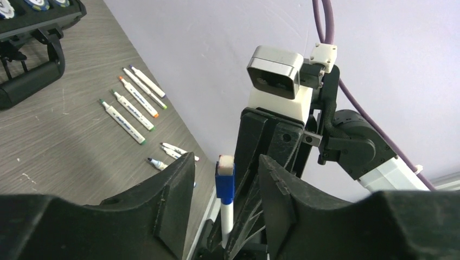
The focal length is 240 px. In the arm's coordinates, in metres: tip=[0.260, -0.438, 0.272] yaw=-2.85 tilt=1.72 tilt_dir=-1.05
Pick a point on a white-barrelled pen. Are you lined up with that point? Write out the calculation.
White-barrelled pen: pixel (110, 110)
Spot straight below the gripper: (226, 159)
Gap right in the image ≈ -0.030 m
Gap up in the image ≈ 0.248 m
Image right, in the arm's axes = (cos(yaw), sin(yaw)) = (cos(-2.85), sin(-2.85)) = (-0.958, -0.287)
Image up, in the arm's axes = (-sin(yaw), cos(yaw)) = (0.287, -0.958)
Move = gap right × image right + gap up × image up = -0.030 × (-0.958, -0.287) + 0.248 × (0.287, -0.958) = (0.100, -0.229) m
Goal = tip + move = (0.260, -0.438) + (0.100, -0.229) = (0.360, -0.667) m
Distance to move = √(0.100² + (-0.229)²) = 0.250 m
Lined up (within 0.02 m)? 0.250 ≥ 0.02, so no
